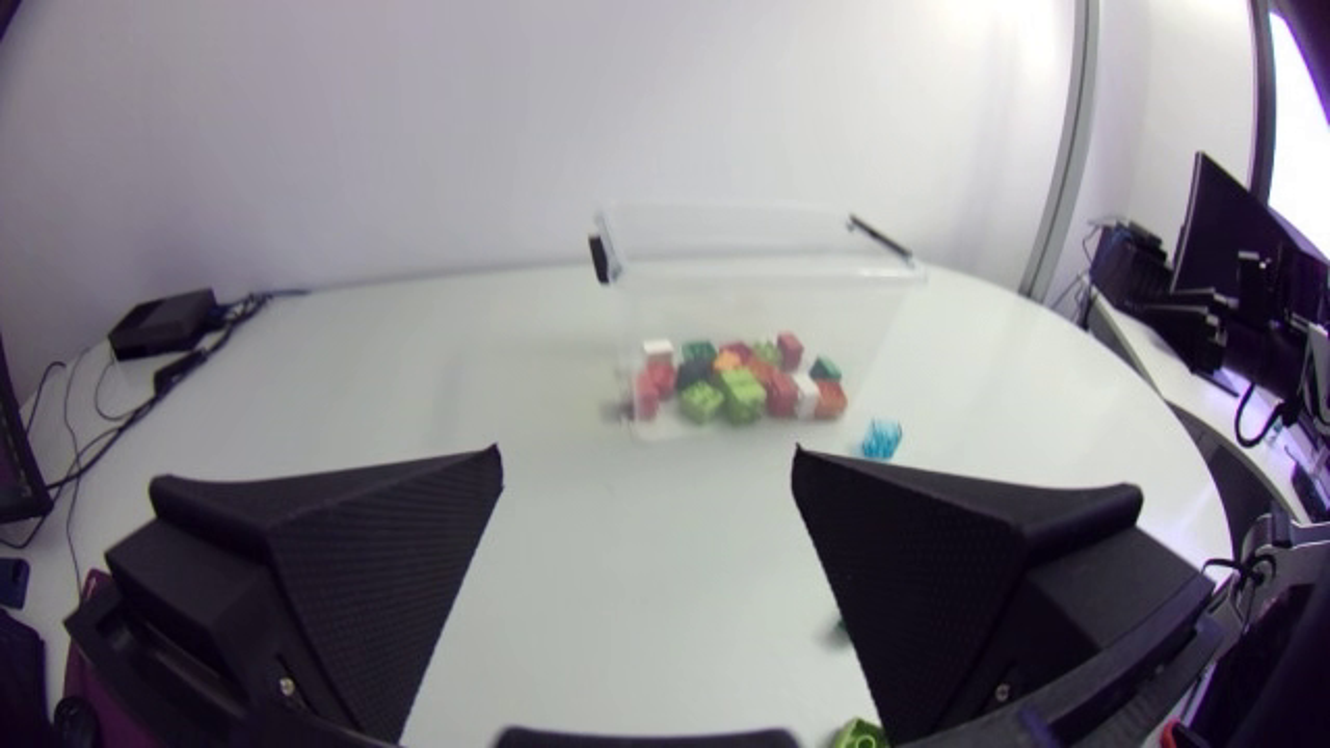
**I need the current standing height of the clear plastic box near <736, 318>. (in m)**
0.179

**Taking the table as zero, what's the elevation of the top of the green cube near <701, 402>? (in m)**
0.059

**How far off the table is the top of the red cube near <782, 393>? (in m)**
0.062

